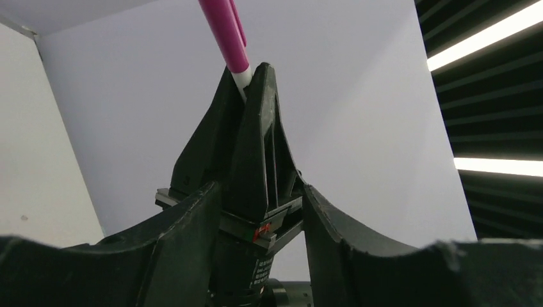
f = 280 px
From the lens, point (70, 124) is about 0.670 m away.
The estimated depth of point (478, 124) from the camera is 1.834 m.
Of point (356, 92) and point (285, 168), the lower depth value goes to point (285, 168).
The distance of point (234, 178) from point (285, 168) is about 0.051 m.
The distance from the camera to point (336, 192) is 0.703 m.
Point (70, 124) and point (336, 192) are 0.678 m apart.
